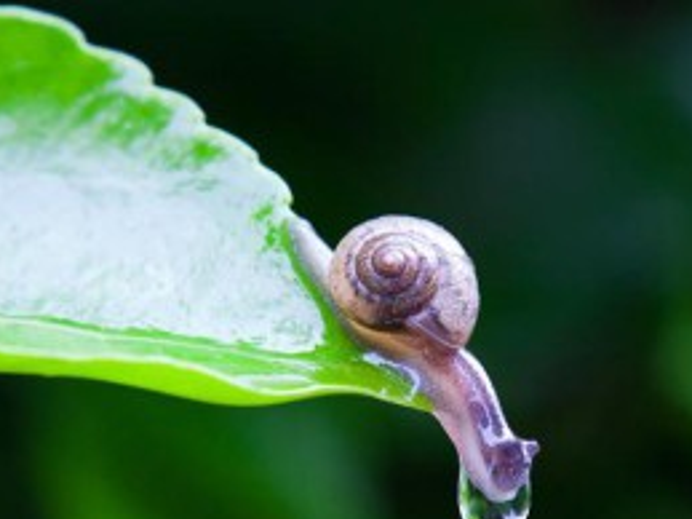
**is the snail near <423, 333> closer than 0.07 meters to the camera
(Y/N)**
N

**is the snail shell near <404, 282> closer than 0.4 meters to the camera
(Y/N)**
Y

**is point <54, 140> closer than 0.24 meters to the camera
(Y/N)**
Y

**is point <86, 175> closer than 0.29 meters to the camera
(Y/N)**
Y

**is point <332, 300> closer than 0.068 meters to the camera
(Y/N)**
N

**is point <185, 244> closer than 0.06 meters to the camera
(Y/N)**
N

